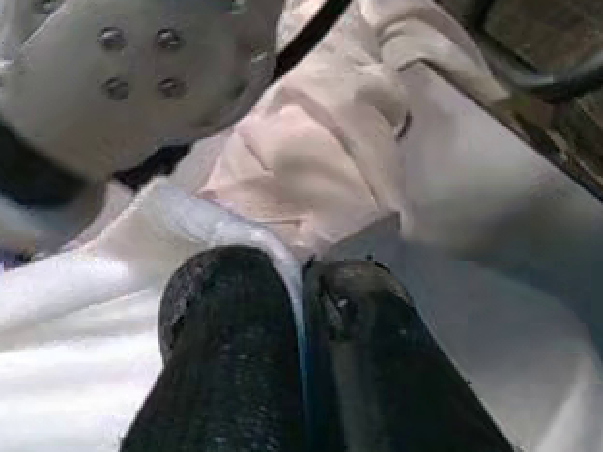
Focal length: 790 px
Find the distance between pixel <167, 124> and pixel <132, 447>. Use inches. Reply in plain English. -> The estimated distance from pixel <132, 447> to pixel <167, 124> is 5.0 in.
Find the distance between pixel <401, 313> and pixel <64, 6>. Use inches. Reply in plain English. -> The estimated distance from pixel <64, 6> to pixel <401, 313> is 4.4 in.
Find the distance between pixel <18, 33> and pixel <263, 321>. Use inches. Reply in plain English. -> The estimated distance from pixel <263, 321> to pixel <18, 33> is 4.7 in.
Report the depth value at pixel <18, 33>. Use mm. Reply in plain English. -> The z-distance from the camera to pixel <18, 33> is 165 mm.
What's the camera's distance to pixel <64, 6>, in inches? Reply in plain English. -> Looking through the camera, pixel <64, 6> is about 6.2 in away.
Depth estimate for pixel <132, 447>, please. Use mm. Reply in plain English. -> The camera sees pixel <132, 447> at a depth of 64 mm.
